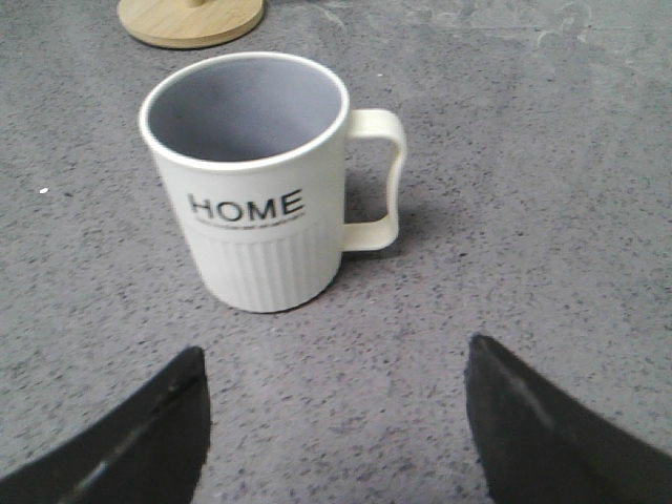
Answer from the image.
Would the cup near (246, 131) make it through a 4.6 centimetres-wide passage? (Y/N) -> N
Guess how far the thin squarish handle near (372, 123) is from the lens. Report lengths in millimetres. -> about 217 millimetres
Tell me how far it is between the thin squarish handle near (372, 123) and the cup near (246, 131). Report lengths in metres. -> about 0.07 metres
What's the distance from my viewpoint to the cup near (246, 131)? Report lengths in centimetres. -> about 26 centimetres
